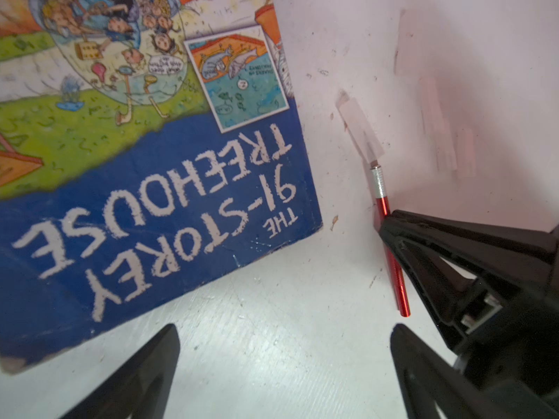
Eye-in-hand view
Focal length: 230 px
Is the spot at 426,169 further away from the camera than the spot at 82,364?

yes

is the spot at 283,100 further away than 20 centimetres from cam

no

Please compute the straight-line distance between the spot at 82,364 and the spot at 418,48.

28 centimetres

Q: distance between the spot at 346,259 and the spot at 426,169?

10 centimetres

